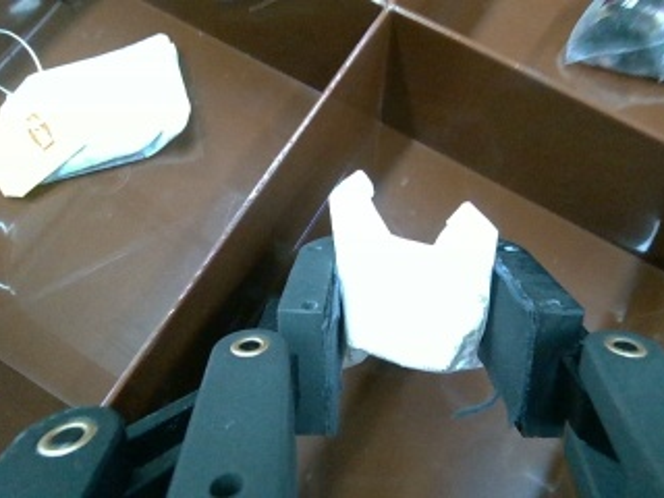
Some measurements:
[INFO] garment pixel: Not visible.
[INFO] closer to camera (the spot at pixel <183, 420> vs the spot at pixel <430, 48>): spot at pixel <183, 420>
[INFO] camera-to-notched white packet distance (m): 0.085
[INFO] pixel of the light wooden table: Not in the image.
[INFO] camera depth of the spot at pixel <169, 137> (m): 0.147
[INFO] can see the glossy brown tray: Yes.
